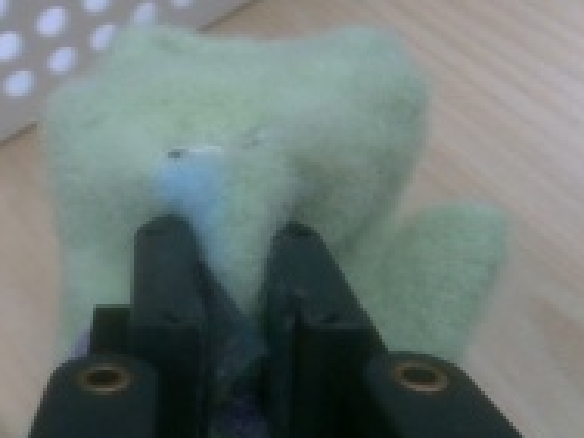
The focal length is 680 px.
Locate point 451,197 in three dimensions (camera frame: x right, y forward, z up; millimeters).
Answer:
(44, 205, 6)

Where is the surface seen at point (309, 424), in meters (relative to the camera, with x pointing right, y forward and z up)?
(0.002, 0.080, -0.024)

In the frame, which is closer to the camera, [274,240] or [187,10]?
[274,240]

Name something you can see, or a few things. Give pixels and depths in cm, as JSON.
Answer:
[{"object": "white perforated basket", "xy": [13, 51], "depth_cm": 17.5}]

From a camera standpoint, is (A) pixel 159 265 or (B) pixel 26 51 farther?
(B) pixel 26 51

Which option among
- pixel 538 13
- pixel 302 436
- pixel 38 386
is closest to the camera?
pixel 302 436

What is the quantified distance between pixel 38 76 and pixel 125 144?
0.105 m

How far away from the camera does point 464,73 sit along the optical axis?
0.228m

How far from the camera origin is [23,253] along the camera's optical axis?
182 millimetres

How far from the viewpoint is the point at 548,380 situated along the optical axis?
180 mm

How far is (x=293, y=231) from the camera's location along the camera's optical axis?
0.334ft

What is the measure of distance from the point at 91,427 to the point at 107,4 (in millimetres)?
154

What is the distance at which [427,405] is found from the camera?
0.070 meters

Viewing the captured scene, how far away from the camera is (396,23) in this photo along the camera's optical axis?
23.7cm

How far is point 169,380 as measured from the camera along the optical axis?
75mm

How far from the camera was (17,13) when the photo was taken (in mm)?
166
